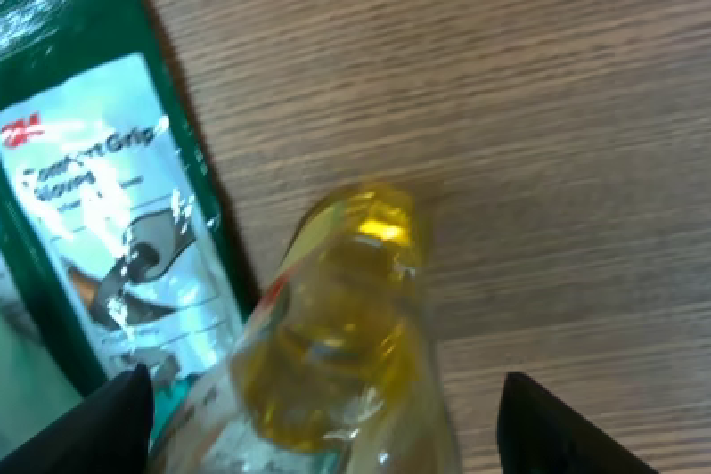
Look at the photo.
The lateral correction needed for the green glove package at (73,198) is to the left.
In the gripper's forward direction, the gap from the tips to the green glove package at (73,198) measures 10 cm.
